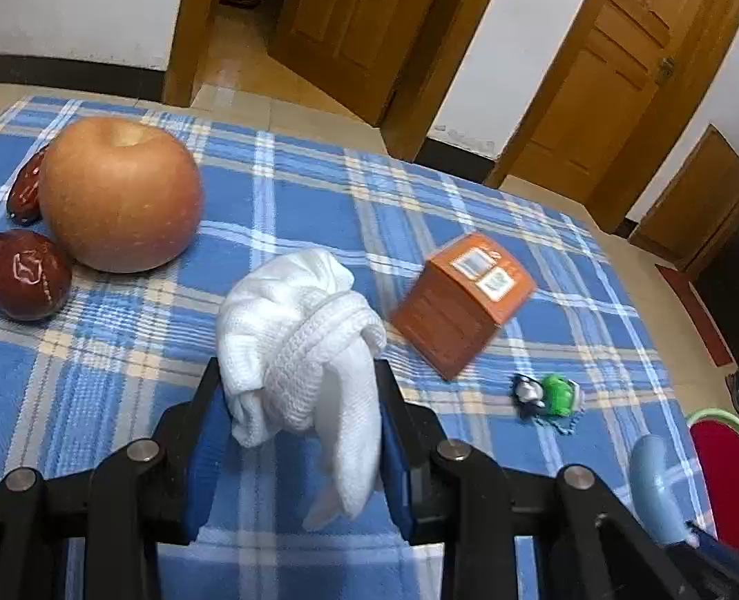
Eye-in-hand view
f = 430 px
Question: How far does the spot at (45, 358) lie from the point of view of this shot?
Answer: 129mm

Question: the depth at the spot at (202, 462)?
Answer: 77mm

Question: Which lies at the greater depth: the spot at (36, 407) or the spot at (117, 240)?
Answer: The spot at (117, 240)

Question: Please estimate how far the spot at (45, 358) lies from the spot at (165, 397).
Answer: 52mm

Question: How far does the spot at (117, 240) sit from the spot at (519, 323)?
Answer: 229mm

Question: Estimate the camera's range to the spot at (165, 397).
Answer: 145mm

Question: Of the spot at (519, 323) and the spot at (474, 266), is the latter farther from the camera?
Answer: Nope

